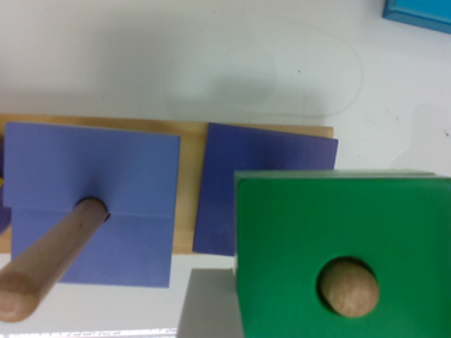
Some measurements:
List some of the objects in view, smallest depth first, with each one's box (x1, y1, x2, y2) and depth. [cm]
blue block: [4, 123, 179, 287]; 19.4 cm
blue block: [193, 124, 338, 256]; 25.4 cm
wooden peg board: [0, 114, 333, 254]; 26.6 cm

